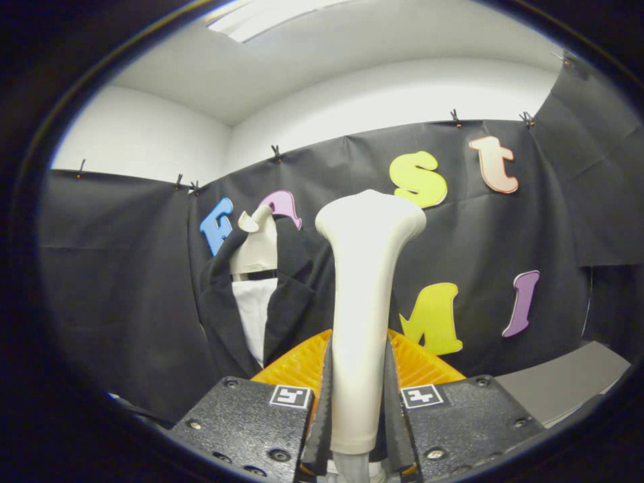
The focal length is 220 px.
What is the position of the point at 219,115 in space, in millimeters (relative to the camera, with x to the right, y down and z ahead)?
(-1065, -1347, 1523)

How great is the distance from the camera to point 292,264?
30.4 centimetres

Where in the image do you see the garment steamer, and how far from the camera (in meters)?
[363,296], 0.114 meters

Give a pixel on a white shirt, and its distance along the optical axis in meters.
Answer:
(255,316), 0.325 meters

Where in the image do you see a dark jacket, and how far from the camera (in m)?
(282, 302), 0.287 m

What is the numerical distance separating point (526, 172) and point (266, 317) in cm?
94.1

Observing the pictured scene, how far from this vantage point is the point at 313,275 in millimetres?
294

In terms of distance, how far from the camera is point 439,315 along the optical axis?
577mm

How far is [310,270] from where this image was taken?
301mm

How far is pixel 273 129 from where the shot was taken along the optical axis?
1.360 m

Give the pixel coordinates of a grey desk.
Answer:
(564, 380)

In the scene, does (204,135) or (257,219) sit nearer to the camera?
(257,219)

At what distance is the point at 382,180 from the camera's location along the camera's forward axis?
0.719 m

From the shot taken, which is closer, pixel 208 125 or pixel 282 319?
pixel 282 319

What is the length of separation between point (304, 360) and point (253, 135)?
1810 millimetres

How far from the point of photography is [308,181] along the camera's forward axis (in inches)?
33.17

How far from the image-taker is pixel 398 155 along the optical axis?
70.6 centimetres

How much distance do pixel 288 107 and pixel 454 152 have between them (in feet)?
4.375

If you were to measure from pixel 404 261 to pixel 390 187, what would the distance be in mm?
300

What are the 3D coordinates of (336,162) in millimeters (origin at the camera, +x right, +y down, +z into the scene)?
(47, -363, 808)

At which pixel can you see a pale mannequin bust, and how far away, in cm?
(257, 245), 36.2 cm

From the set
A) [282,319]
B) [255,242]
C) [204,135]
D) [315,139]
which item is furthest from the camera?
[204,135]

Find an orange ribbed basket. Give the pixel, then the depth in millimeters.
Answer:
[420, 366], 77 millimeters
